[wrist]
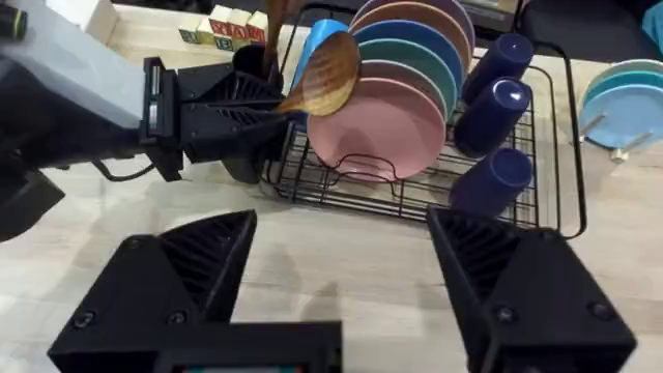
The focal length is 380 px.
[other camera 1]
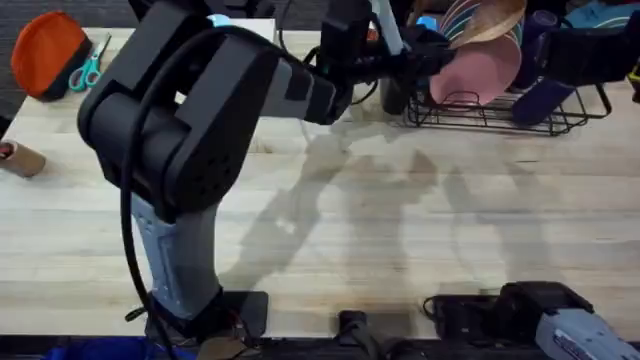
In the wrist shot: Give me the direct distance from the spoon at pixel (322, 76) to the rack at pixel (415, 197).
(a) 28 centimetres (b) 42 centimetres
(a) 28 centimetres

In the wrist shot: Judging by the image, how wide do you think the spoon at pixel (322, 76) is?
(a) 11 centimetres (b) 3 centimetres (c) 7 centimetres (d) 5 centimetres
(c) 7 centimetres

